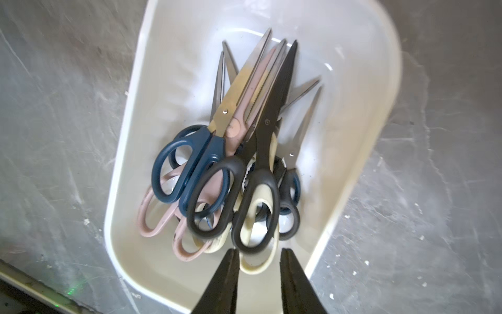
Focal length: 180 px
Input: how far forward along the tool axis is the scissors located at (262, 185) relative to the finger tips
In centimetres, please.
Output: 5.4 centimetres
